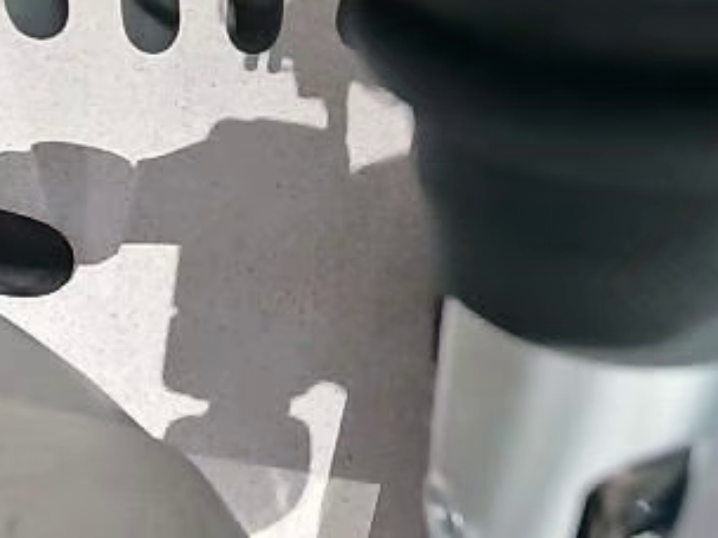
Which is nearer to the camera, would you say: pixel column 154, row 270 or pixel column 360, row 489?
pixel column 154, row 270
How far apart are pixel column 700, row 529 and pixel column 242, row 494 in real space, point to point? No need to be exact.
~40 cm
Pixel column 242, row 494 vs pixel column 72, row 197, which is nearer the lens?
pixel column 72, row 197
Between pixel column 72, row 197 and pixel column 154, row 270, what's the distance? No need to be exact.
~11 cm
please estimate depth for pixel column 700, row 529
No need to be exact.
~54 cm
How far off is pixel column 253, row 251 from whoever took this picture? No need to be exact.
~72 cm
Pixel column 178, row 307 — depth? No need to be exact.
~69 cm
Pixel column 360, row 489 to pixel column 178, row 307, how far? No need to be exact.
~29 cm
